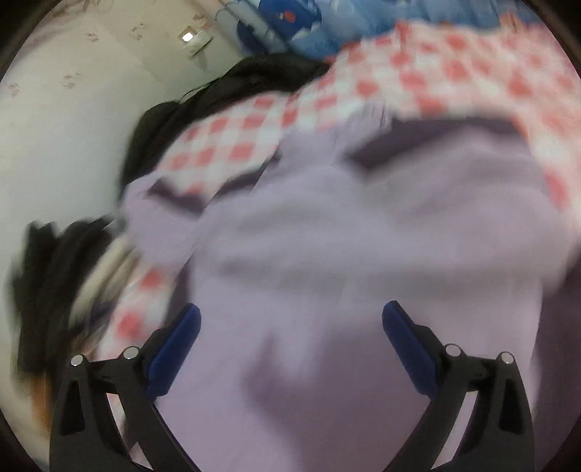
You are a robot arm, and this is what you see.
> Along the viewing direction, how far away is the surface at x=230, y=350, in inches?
8.9 inches
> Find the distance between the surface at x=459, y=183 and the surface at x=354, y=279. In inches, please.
6.5 inches
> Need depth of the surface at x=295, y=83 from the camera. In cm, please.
60.0 centimeters
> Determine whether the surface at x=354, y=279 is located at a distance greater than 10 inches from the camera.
No
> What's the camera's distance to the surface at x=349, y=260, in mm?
222 millimeters
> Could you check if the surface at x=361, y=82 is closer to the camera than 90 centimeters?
Yes
